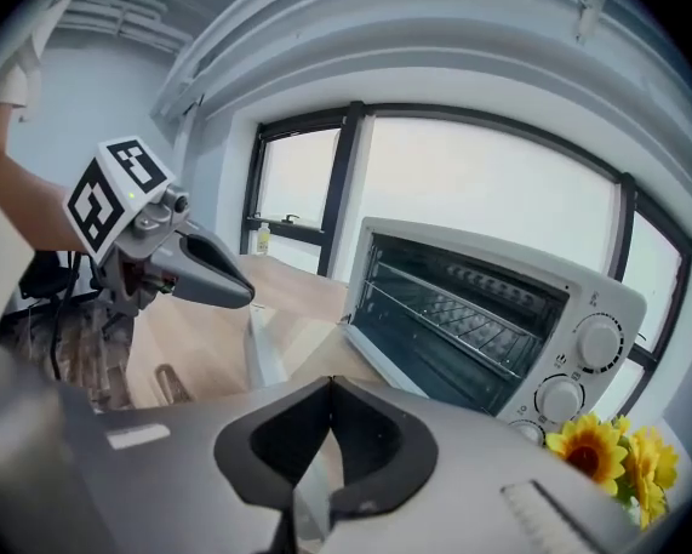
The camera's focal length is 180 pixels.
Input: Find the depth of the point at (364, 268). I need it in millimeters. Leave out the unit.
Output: 382
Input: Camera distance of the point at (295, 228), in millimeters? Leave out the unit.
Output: 1291
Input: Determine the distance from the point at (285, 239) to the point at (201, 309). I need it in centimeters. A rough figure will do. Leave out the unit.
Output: 105
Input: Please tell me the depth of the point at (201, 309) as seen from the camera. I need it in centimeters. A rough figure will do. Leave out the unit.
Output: 37
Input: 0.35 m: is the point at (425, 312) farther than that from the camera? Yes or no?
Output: Yes
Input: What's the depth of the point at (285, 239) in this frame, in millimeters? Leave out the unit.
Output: 1351
